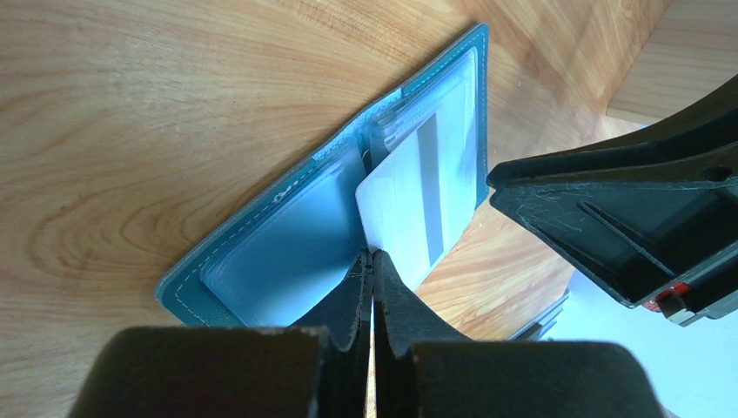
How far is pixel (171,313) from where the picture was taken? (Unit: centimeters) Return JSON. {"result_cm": 10.5}
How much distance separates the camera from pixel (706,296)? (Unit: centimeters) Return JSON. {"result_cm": 15.9}
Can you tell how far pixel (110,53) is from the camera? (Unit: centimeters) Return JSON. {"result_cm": 7.4}
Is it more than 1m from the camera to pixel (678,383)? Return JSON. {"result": false}
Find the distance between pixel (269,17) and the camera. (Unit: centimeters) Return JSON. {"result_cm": 9.5}
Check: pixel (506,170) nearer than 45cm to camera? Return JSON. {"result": true}
